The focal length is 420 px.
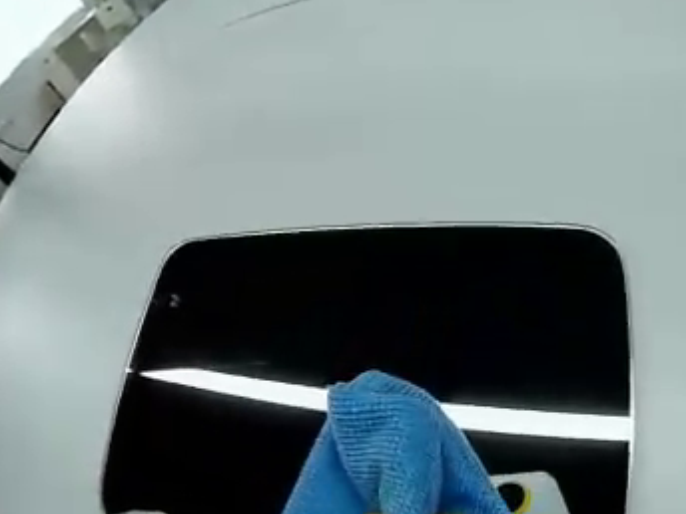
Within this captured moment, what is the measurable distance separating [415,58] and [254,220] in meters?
0.157

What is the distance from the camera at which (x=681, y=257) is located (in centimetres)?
13.0

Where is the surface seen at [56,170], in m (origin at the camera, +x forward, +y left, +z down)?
(0.455, 0.378, -0.132)

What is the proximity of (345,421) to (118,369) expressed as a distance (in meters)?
0.168

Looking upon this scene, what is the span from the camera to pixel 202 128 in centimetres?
31.6

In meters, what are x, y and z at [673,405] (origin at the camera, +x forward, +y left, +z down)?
(0.104, -0.113, 0.046)

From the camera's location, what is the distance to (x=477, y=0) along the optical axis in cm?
30.0

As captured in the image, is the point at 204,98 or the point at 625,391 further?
the point at 204,98

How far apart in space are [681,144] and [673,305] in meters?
0.100

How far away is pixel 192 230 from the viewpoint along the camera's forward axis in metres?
0.244

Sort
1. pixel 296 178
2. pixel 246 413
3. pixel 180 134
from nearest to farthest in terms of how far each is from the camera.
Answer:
pixel 246 413 < pixel 296 178 < pixel 180 134

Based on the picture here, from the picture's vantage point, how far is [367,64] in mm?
280

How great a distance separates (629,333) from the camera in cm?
12.0

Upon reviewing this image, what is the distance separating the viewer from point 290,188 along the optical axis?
0.229 meters

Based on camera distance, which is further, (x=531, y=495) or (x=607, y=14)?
(x=607, y=14)

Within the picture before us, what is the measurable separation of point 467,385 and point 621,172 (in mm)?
126

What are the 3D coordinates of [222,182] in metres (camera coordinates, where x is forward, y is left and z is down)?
(0.259, 0.077, -0.049)

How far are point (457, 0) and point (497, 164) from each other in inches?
8.69

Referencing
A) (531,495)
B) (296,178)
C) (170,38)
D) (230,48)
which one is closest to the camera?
(531,495)

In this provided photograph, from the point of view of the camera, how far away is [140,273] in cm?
24.4

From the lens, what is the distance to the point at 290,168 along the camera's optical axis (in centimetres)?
23.9

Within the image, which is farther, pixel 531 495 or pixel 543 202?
pixel 543 202

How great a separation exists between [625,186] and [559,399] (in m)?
0.106
